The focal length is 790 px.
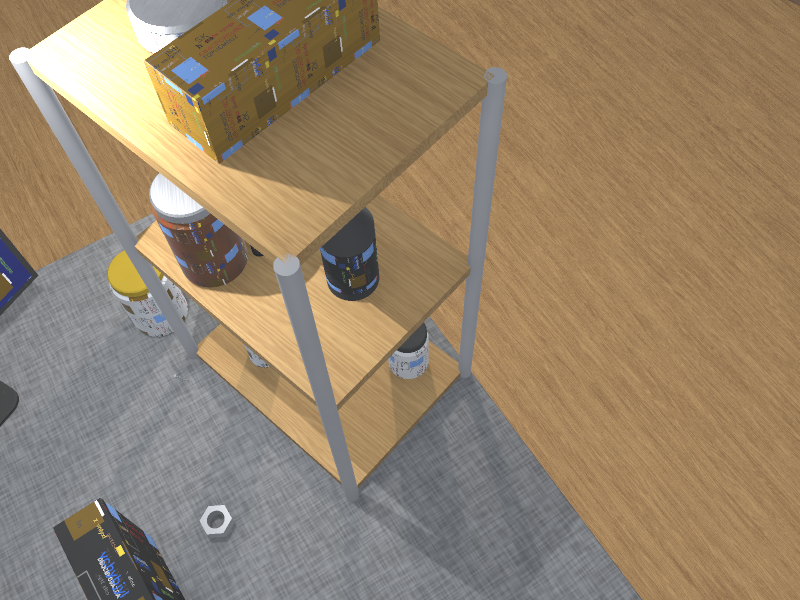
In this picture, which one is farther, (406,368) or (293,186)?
(406,368)

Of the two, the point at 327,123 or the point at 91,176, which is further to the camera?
the point at 91,176

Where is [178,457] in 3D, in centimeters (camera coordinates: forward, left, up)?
(115.0, 32.2, -22.9)

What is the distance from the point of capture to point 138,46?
70.3 cm

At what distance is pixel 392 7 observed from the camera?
9.538 feet

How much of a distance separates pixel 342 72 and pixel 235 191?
0.489ft

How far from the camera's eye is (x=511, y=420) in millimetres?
2105

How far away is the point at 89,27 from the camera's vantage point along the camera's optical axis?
0.72m

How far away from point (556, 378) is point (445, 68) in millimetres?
1587

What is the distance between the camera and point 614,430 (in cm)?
208.3

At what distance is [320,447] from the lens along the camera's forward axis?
1.14 metres

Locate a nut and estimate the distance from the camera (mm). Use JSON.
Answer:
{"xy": [210, 515], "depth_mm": 1093}

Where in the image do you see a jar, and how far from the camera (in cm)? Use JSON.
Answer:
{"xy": [196, 236], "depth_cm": 82.9}

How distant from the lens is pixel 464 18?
2868mm

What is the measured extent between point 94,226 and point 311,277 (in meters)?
1.76

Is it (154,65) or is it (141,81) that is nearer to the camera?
(154,65)

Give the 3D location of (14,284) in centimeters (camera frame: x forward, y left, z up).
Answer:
(118.7, 57.9, 2.3)

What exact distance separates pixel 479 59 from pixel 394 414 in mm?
1920

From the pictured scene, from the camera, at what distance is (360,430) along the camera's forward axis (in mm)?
1146
